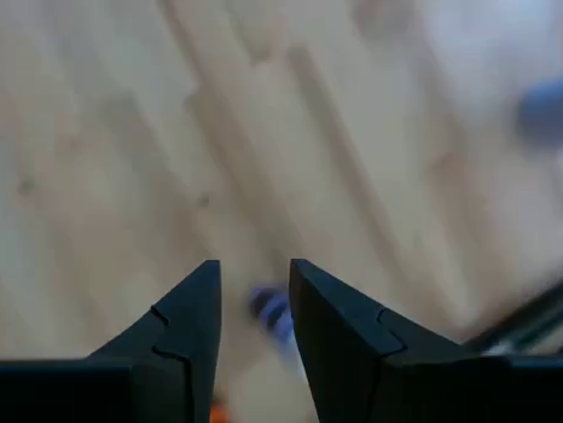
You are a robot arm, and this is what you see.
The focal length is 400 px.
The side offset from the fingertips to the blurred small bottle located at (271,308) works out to 2.3 cm right.
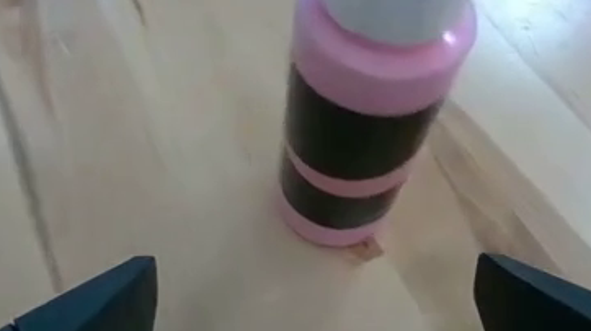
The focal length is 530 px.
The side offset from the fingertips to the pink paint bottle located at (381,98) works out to 0.8 cm right.
